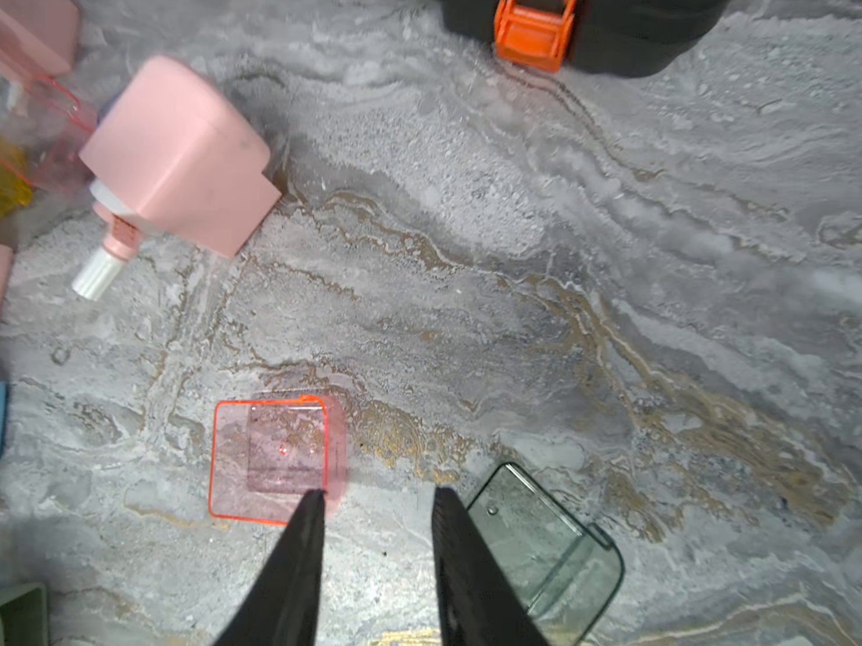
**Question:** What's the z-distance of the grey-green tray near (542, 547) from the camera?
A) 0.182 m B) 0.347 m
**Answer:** A)

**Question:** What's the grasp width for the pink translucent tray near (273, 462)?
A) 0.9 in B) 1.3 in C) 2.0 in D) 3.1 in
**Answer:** D)

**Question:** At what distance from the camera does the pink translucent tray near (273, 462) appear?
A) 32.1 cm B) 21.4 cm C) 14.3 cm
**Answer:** B)

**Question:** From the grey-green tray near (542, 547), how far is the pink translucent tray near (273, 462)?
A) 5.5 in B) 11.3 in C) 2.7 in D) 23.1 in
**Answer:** A)

